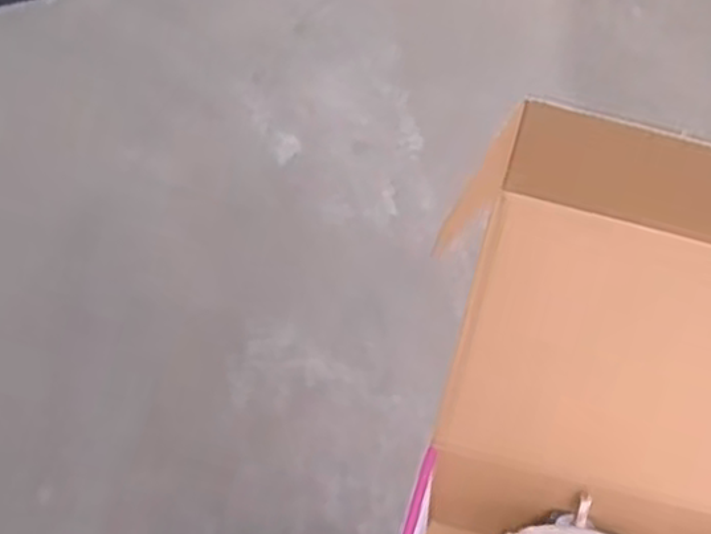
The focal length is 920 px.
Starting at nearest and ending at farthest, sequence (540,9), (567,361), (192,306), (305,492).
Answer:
(567,361)
(305,492)
(192,306)
(540,9)

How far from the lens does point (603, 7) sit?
5.365 feet

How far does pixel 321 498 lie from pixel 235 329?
0.301m

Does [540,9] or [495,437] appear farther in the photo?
[540,9]

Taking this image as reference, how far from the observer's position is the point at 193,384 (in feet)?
4.553

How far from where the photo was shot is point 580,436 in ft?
1.937

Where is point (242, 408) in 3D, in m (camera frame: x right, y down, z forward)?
(-0.164, 0.211, 1.366)

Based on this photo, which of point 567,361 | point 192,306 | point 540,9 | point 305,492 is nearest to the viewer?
point 567,361

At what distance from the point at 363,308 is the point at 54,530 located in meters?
0.550

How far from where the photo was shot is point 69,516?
1.339 m

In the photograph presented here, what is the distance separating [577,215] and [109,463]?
1024 mm

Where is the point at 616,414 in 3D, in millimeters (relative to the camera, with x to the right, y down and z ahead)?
(172, 96, 583)

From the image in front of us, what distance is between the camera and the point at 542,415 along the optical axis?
0.588m

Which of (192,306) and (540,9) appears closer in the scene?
(192,306)

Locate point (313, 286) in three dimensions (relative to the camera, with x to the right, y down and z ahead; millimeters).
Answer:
(-64, 34, 1465)

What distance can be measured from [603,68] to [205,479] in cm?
97.6

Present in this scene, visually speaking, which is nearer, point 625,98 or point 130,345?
point 130,345

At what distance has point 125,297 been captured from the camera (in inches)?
57.27

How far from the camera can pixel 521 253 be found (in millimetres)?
546

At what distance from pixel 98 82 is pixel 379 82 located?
0.474 meters

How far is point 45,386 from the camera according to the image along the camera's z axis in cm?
141.1

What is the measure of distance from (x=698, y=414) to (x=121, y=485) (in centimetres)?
99.0

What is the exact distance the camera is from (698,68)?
1633 millimetres
